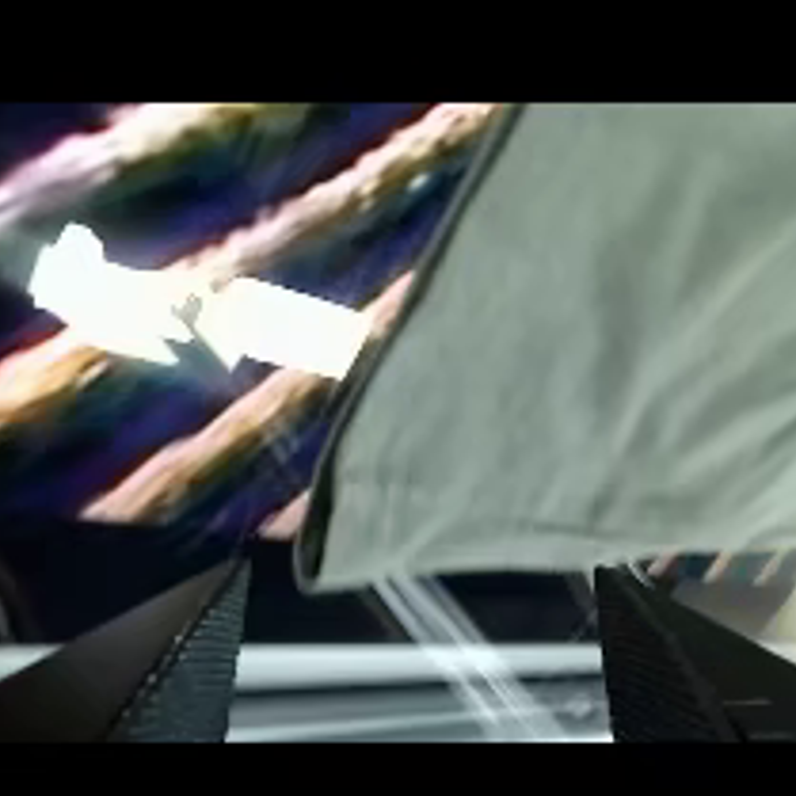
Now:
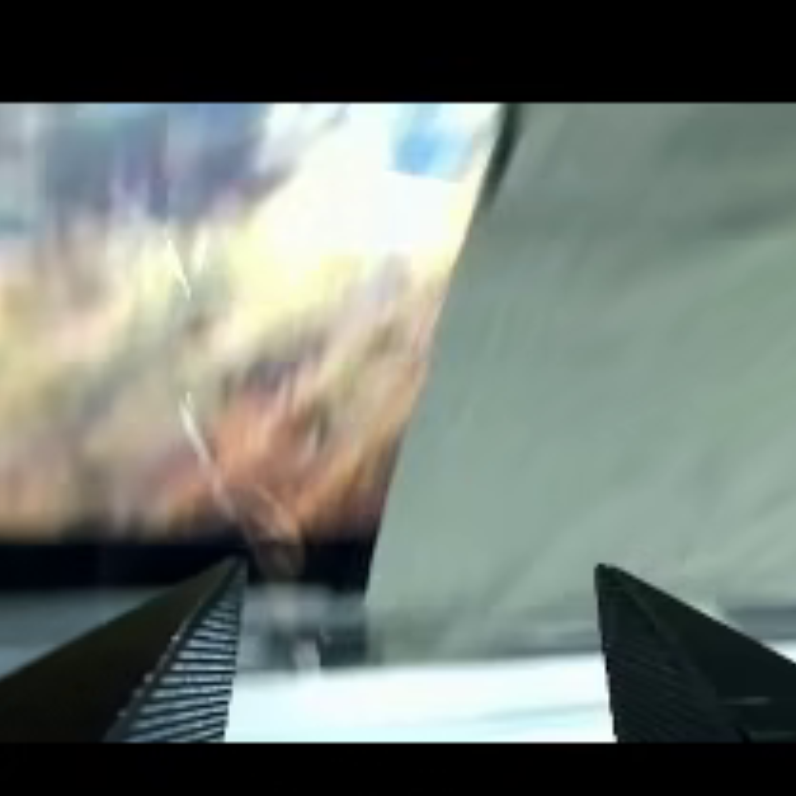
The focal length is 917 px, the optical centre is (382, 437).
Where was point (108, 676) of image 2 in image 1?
on the gripper
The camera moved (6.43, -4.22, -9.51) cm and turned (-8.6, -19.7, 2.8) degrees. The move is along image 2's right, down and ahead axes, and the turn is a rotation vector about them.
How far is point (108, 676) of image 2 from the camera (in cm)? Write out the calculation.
Match in image 1: it moves with the camera, so can't triangulate
Estimated depth ≈ 8.5 cm
